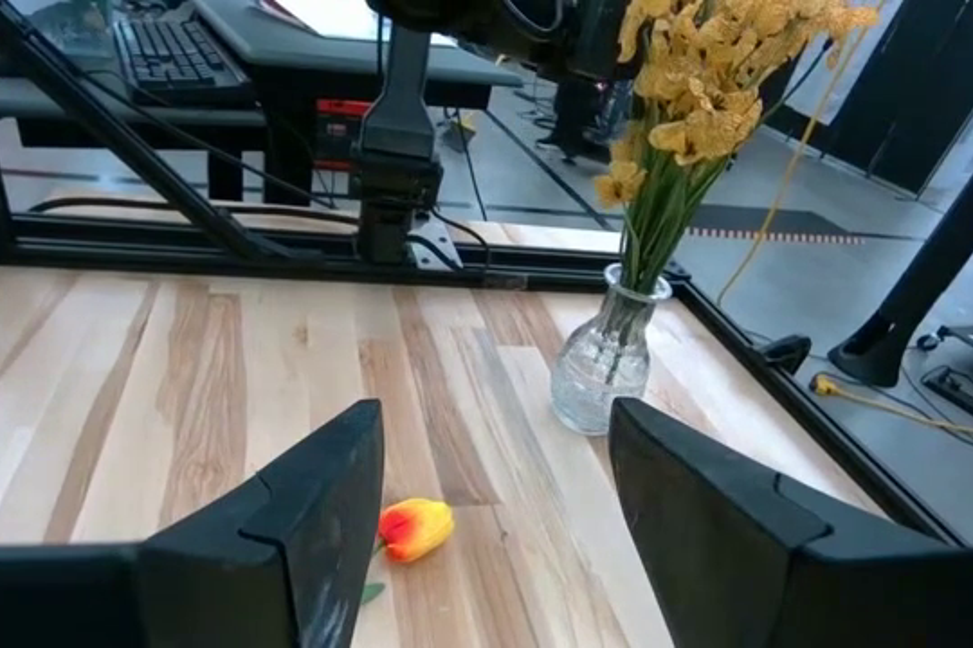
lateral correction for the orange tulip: Left by 2.7 centimetres
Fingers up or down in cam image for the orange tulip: Down
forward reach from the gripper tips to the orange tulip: 19.0 centimetres
